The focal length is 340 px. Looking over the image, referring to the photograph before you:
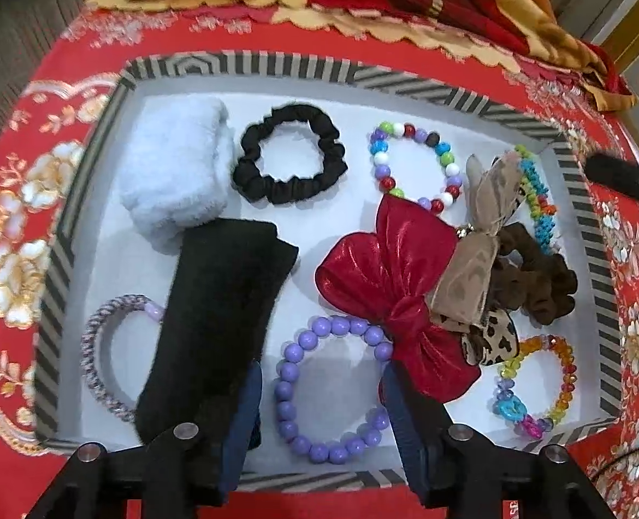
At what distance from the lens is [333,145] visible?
18.9 cm

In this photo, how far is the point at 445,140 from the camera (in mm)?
221

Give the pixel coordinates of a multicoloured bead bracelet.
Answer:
[415, 167]

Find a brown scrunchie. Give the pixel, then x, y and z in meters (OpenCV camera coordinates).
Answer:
(538, 276), at (0.134, 0.007, 0.174)

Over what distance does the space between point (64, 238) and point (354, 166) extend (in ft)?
0.548

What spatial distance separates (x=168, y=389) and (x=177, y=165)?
95 millimetres

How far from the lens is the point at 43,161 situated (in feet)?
0.572

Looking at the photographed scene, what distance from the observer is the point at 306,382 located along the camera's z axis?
0.507 ft

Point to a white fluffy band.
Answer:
(177, 172)

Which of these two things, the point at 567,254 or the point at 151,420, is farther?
the point at 567,254

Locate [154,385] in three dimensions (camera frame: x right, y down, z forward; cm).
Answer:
(-6.1, 4.5, 10.7)

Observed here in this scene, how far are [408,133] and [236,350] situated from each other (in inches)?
6.91

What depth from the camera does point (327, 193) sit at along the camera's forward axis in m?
0.190

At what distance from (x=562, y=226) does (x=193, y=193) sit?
0.257m

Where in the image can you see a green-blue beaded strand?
[534,194]

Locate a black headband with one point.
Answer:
(220, 315)

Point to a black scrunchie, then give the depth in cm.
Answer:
[288, 153], 19.6 cm

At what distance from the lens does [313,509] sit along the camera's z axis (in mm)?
134

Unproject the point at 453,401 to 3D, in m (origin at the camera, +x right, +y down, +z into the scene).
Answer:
(0.073, 0.076, 0.160)

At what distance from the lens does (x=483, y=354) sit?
15.9 cm

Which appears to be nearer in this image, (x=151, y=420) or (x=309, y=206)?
(x=151, y=420)

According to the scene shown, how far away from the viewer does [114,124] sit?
0.543ft

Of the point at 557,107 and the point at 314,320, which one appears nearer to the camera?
the point at 314,320
